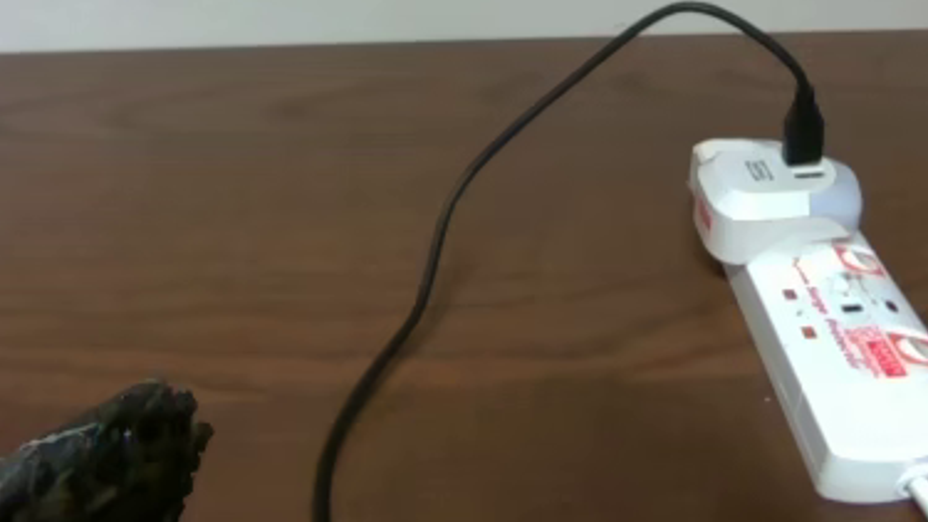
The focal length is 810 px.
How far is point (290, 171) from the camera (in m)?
0.458
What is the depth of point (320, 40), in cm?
61.3
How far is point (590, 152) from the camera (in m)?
0.482
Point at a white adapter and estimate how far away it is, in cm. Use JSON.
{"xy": [879, 404], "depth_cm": 28.2}
